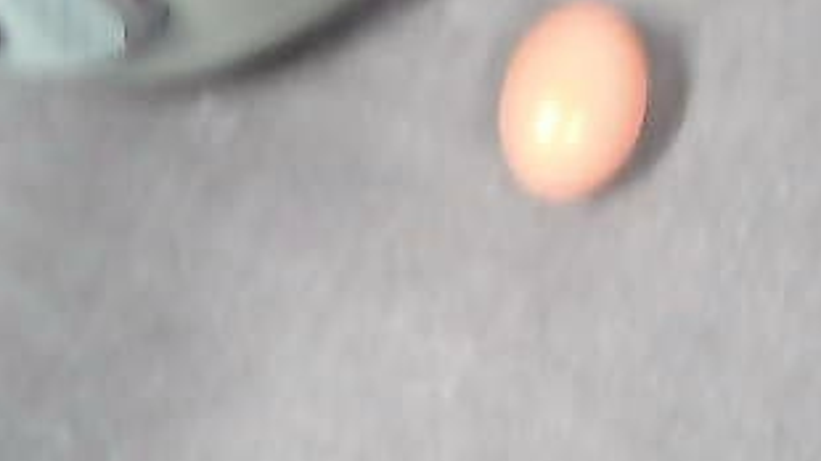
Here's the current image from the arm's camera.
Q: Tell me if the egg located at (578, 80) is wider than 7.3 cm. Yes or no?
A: no
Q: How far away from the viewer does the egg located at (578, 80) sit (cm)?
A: 33.9 cm
